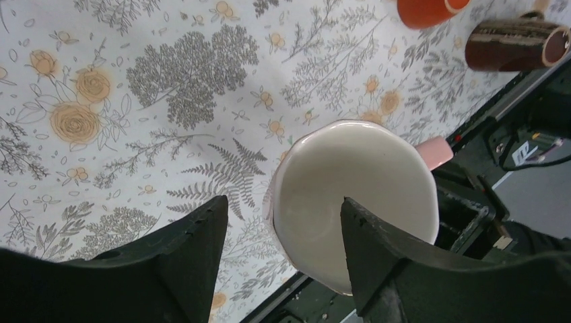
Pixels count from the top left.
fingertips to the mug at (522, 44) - 35.9 cm
